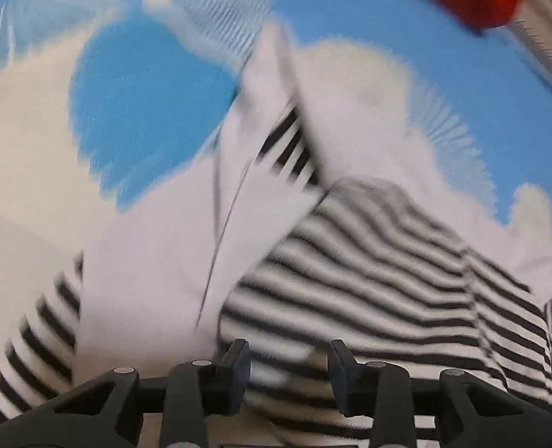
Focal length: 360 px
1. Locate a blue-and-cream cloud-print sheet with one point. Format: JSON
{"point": [147, 99]}
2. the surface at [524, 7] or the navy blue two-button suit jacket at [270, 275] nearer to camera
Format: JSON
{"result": null}
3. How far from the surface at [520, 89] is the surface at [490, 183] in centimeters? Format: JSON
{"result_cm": 34}
